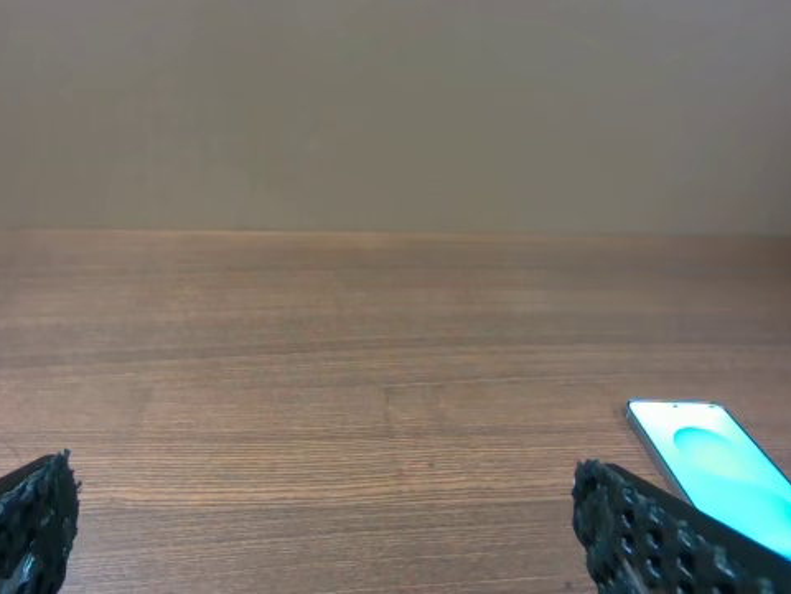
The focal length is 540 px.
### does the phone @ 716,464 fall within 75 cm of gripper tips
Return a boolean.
True

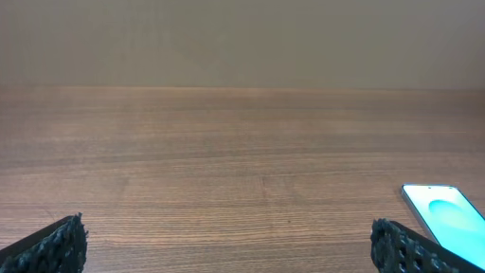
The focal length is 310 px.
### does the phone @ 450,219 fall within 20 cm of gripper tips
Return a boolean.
False

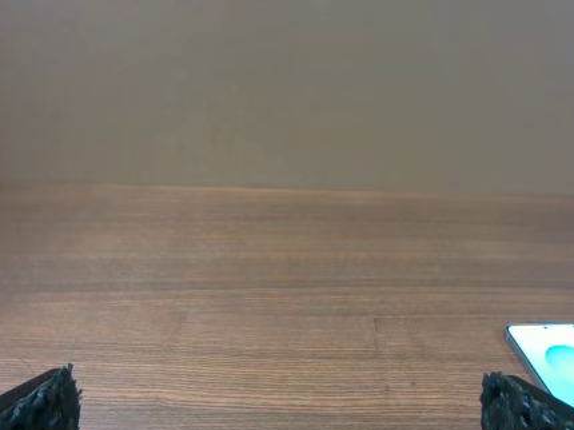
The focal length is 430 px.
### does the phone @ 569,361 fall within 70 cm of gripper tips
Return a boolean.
True

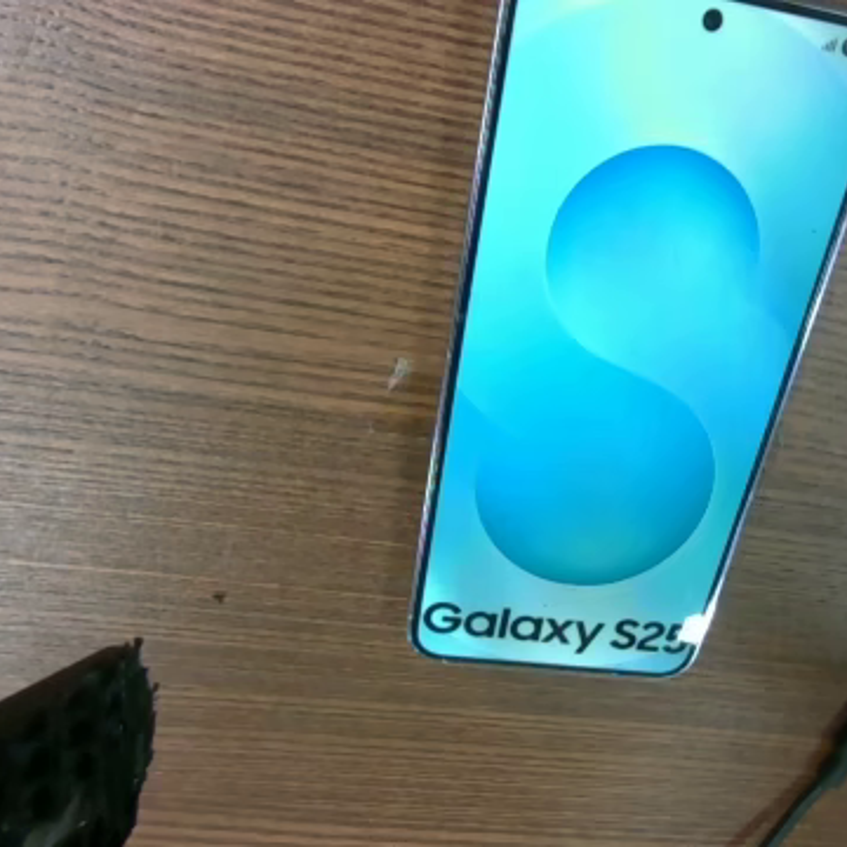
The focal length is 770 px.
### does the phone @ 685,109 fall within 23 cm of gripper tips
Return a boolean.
True

